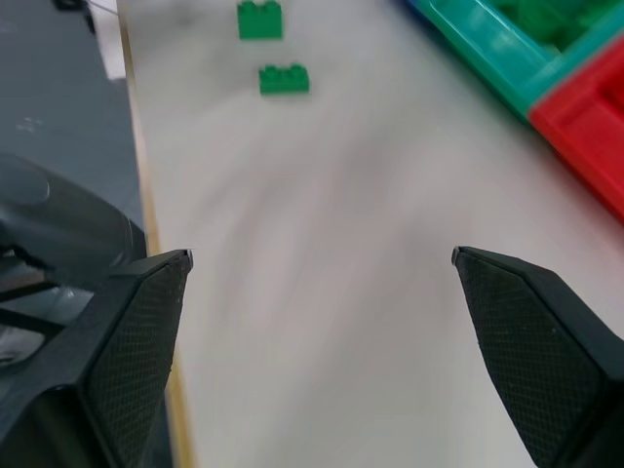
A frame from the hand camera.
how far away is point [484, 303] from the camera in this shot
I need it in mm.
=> About 89 millimetres
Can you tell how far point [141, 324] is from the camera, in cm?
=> About 7.1 centimetres
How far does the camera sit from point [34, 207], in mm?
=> About 323 millimetres
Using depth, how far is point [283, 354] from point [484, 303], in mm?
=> About 94 millimetres
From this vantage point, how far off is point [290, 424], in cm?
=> About 14.5 centimetres
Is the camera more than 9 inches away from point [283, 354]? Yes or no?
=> No
